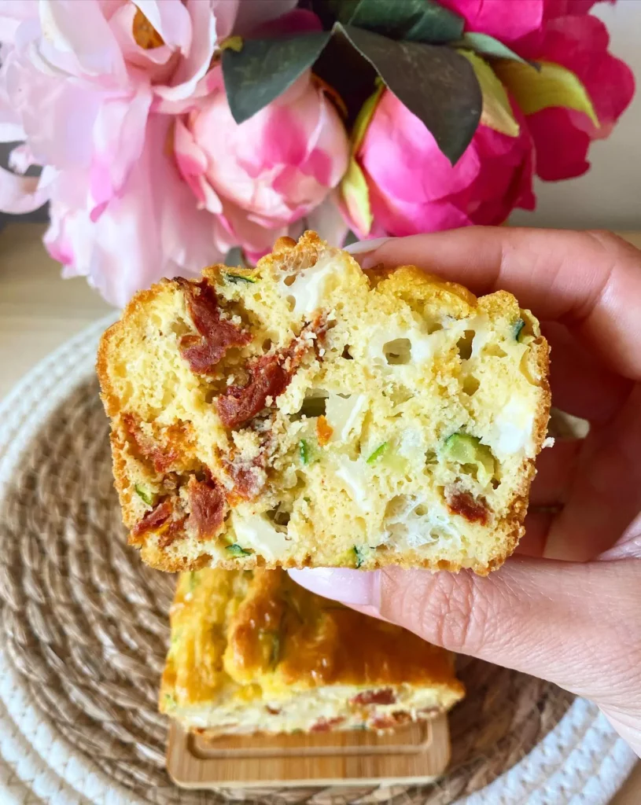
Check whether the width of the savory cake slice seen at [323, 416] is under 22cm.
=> yes
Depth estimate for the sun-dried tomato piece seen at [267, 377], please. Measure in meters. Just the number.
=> 0.210
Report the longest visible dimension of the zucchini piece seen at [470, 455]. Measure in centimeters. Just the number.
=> 1.2
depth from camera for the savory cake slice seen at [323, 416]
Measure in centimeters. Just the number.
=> 21.3
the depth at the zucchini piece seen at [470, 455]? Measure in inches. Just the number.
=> 8.3
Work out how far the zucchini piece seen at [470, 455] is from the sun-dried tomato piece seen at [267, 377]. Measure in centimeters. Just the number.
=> 4.3
